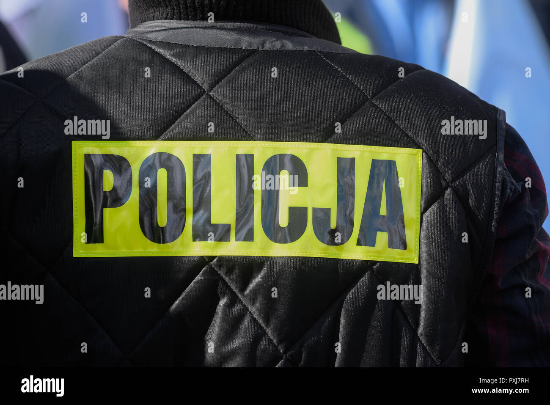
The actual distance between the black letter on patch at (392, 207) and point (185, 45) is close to 0.235 meters.
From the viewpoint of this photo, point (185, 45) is 0.533 meters away.
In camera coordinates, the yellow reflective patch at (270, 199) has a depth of 0.511 meters.
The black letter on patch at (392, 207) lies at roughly 0.517 meters from the camera.
